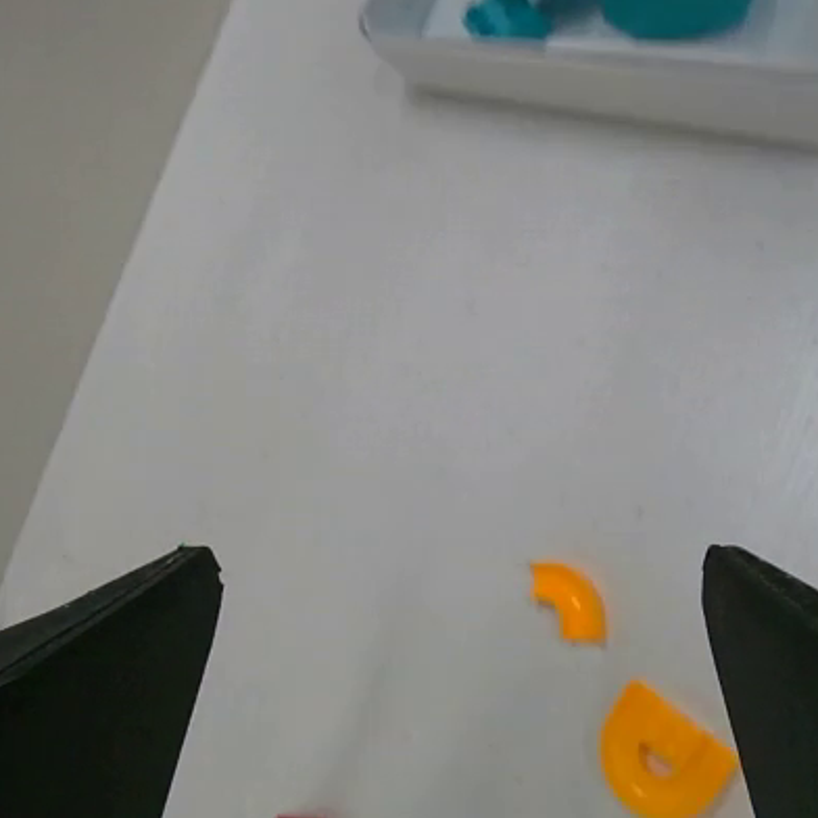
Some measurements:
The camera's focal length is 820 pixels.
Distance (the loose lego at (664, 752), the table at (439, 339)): 21.7cm
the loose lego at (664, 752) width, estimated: 4.9cm
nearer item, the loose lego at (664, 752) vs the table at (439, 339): the loose lego
